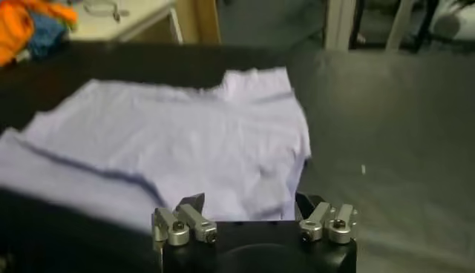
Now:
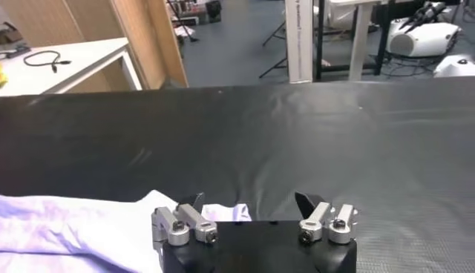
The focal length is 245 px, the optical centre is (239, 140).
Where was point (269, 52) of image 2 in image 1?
[304, 22]
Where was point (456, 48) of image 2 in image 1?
out of view
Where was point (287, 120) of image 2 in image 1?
[328, 80]
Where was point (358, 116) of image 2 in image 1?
[388, 82]
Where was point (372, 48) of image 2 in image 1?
[413, 27]
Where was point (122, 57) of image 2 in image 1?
[170, 13]
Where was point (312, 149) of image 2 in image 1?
[347, 103]
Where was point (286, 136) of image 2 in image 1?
[327, 91]
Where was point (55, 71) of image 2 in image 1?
[118, 21]
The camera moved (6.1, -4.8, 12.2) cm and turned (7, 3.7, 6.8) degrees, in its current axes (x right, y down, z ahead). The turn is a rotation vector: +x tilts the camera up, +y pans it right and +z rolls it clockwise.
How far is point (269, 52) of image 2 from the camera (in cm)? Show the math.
In image 1: (304, 22)
Lens distortion: small
With the camera's turn undone = (304, 22) rotated by (-7, -3.7, -6.8) degrees = (273, 53)
Shift in x = 273 - 269 = 4 px, too small to triangulate
Depth by eye: about 295.1 cm
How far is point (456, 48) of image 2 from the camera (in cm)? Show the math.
In image 1: out of view, so can't triangulate
Depth by eye: about 221.6 cm
